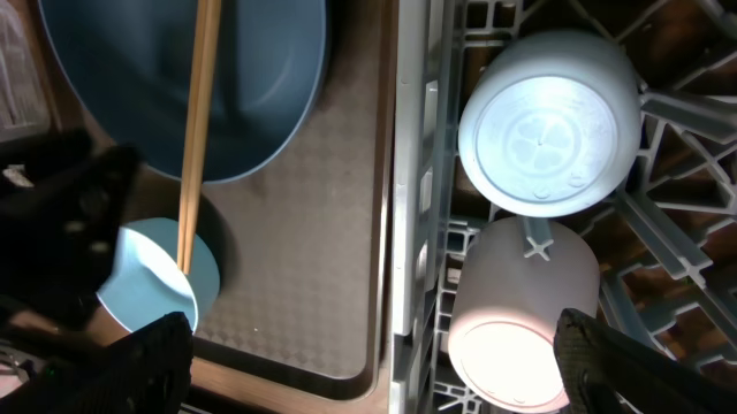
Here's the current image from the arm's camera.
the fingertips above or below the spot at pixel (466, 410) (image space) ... above
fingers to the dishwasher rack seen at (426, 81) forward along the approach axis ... 0.076 metres
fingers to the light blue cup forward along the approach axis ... 0.224 metres
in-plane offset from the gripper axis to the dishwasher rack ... 0.023 metres right; 0.055 metres up
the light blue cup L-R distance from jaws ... 0.217 metres left
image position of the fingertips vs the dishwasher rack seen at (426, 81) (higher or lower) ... lower
